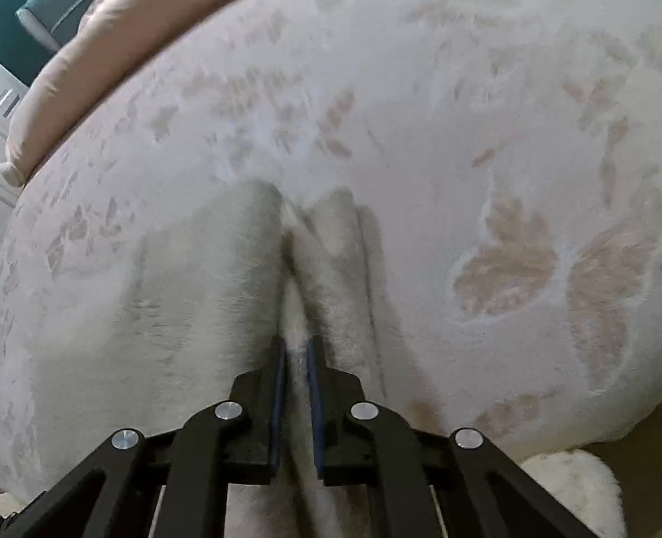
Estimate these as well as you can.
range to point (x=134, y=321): 16.1 cm
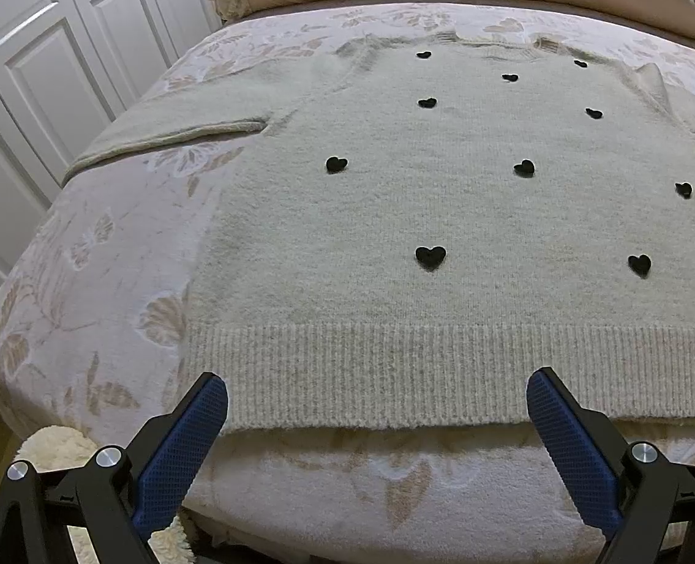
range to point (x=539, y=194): 26.2 cm
